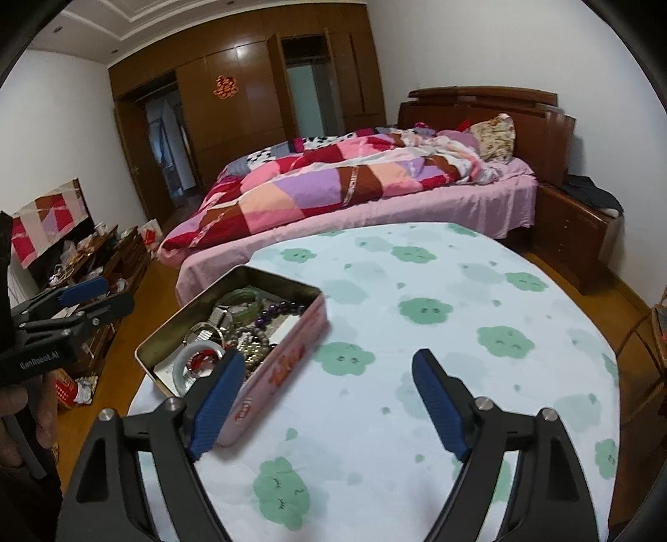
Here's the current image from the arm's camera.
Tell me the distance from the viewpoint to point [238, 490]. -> 15.4 centimetres
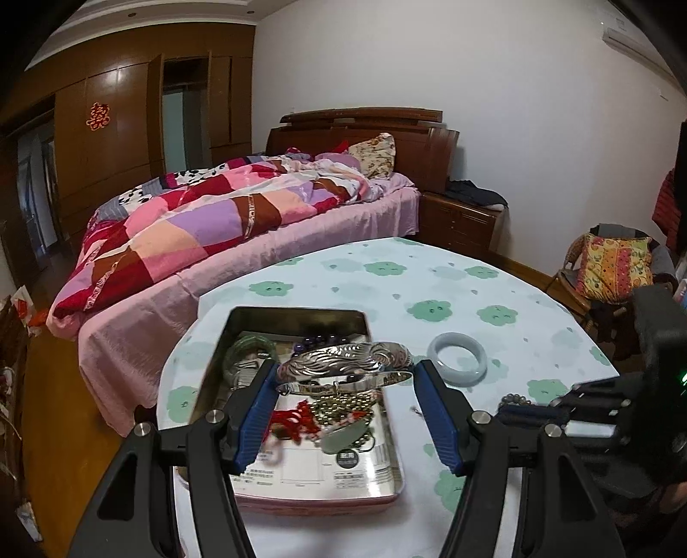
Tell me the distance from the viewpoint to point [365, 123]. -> 178.9 centimetres
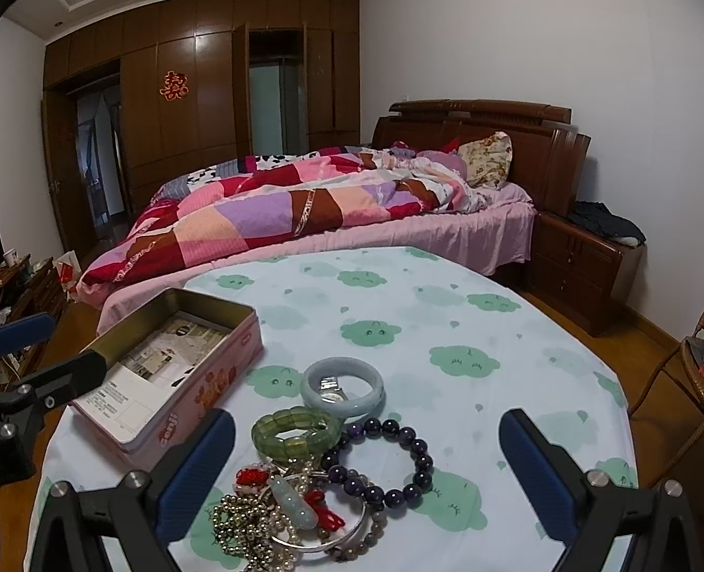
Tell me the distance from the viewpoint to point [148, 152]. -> 252.3 centimetres
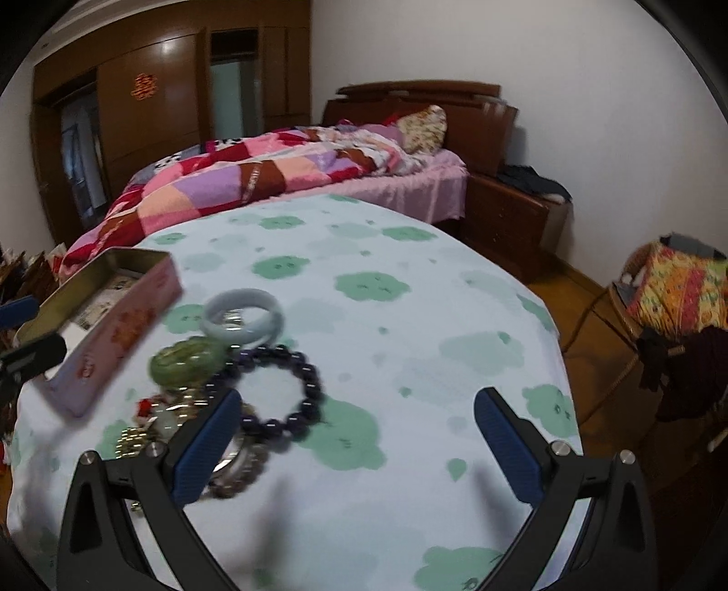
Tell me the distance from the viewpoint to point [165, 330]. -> 22.3 centimetres
